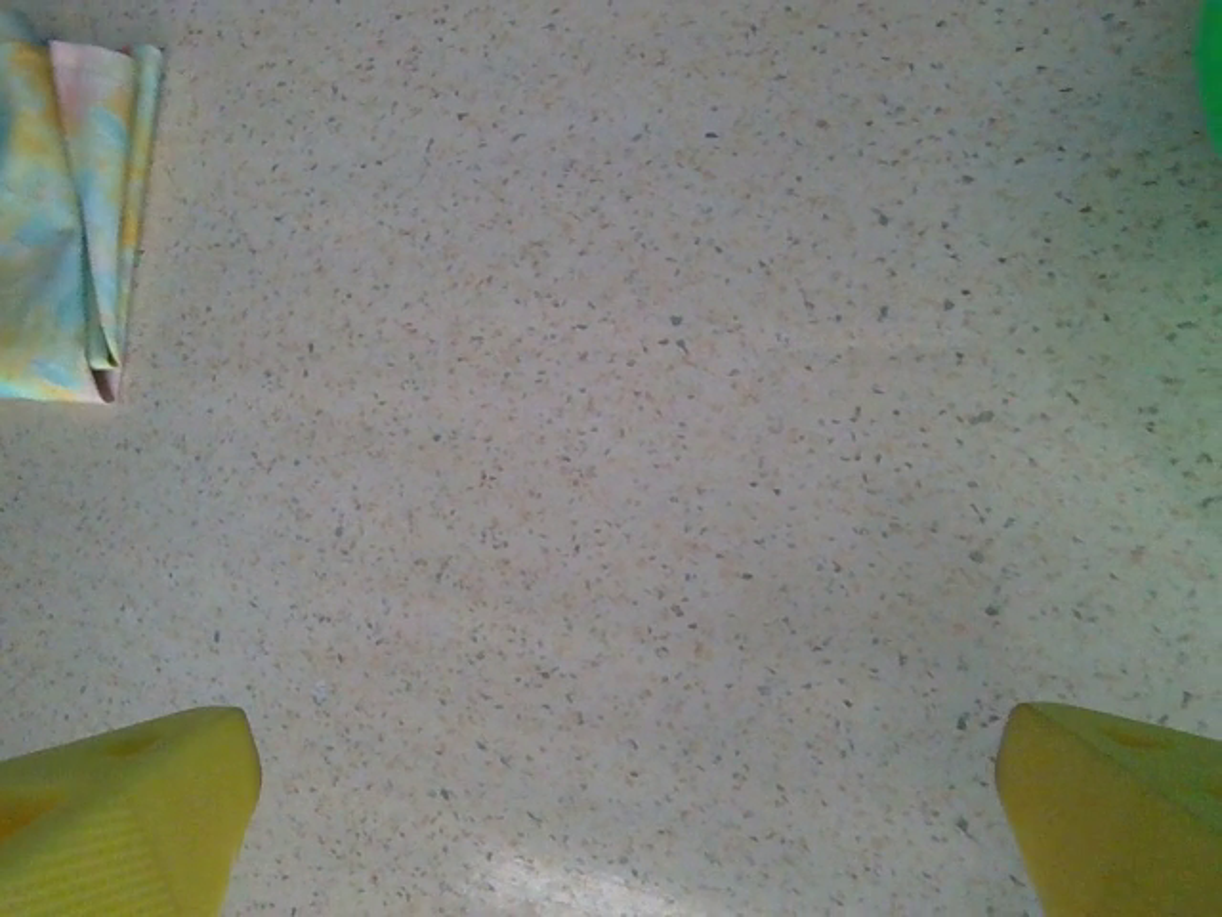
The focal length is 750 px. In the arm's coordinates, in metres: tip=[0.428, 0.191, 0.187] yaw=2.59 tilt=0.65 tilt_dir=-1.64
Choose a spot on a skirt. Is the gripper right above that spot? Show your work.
Skirt: at (77, 220)
Where the gripper would land: (796, 618)
Error right in the picture ≈ -0.333 m
Error up in the picture ≈ 0.188 m
Picture right, in the arm's axes = (cos(yaw), sin(yaw)) = (cos(2.59), sin(2.59)) = (-0.852, 0.524)
Picture up, in the arm's axes = (-sin(yaw), cos(yaw)) = (-0.524, -0.852)
Move = error right · picture right + error up · picture up = -0.333 · (-0.852, 0.524) + 0.188 · (-0.524, -0.852) = (0.185, -0.335) m
Target = tip + move = (0.428, 0.191) + (0.185, -0.335) = (0.613, -0.144) m
Distance to move = √(0.185² + (-0.335)²) = 0.383 m
Lined up (within 0.02 m)? 0.383 ≥ 0.02, so no
